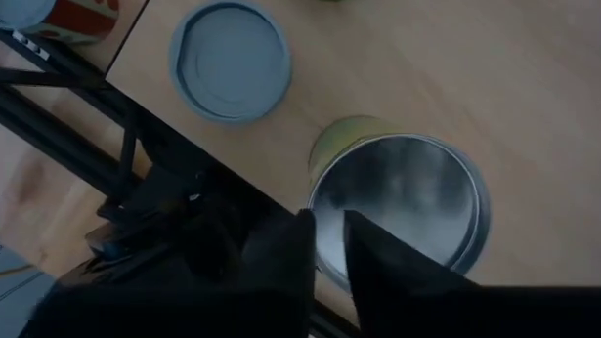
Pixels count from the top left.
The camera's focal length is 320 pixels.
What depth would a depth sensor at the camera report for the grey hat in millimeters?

No grey hat in view, so I can't say.

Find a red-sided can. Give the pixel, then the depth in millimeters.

[57, 12], 195 millimeters

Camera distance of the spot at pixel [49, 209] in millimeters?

around 279 millimeters

